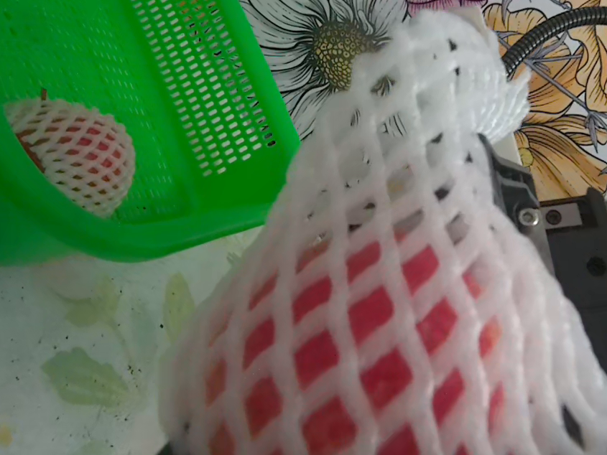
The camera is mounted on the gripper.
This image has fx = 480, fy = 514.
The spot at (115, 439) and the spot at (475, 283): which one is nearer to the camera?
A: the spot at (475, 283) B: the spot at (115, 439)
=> A
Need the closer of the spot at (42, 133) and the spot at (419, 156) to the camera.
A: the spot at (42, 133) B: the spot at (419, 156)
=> B
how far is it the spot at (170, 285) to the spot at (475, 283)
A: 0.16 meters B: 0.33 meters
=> B
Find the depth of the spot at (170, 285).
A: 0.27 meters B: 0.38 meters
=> B
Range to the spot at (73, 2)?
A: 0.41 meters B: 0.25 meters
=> A
